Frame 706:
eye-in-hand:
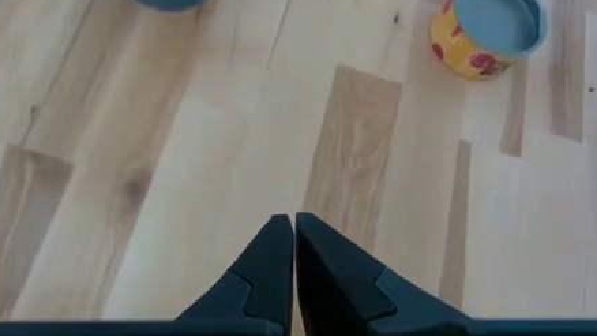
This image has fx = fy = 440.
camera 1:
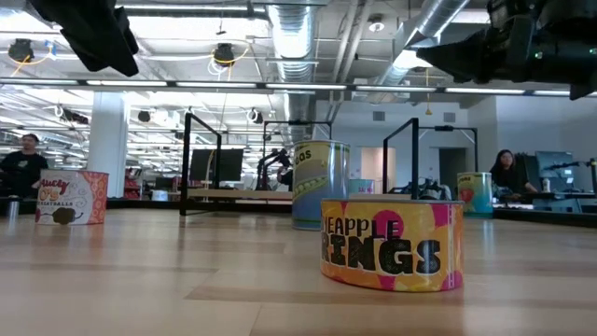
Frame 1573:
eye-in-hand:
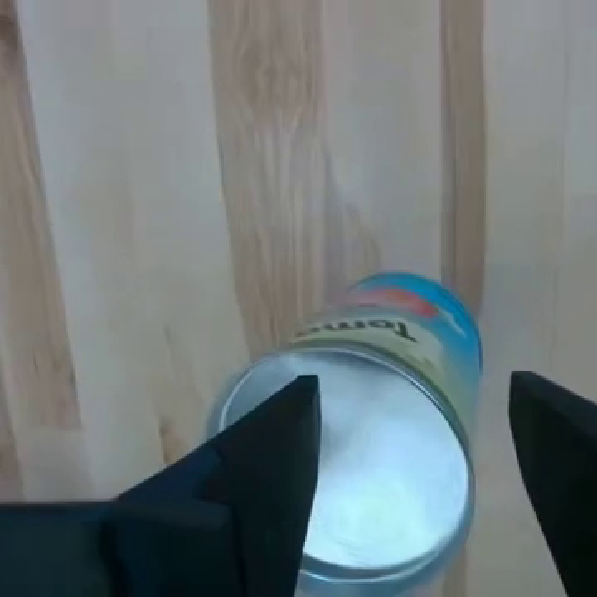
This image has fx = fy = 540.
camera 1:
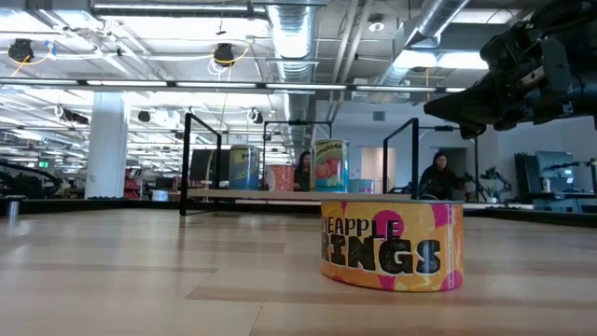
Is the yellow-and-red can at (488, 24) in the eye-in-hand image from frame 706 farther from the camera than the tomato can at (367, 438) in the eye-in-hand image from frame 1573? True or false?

True.

